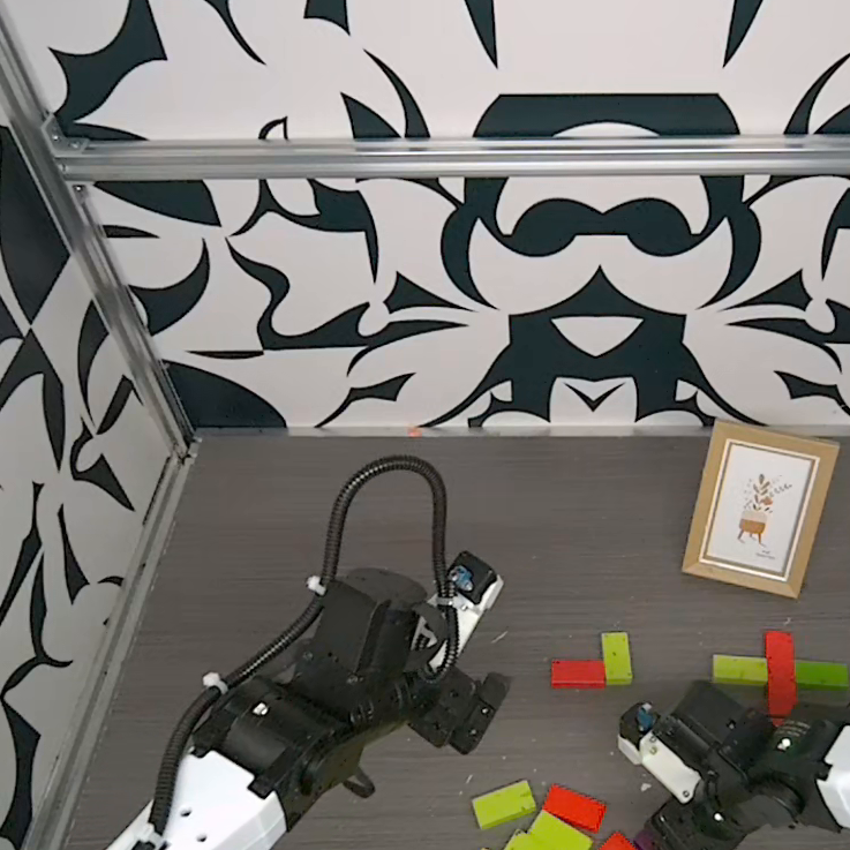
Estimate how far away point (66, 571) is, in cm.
100.3
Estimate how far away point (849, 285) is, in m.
1.102
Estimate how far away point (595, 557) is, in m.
1.108
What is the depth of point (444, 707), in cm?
68.5
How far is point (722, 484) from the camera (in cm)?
103.5
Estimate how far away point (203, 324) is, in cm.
112.7
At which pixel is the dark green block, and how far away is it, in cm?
(817, 675), 99.0 cm
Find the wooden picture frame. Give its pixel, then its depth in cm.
(759, 506), 103.5 cm
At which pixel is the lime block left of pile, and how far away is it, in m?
(508, 804), 0.891 m
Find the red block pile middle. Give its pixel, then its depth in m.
(573, 807), 0.886 m
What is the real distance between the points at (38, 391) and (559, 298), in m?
0.607
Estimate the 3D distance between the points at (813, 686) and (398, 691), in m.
0.533
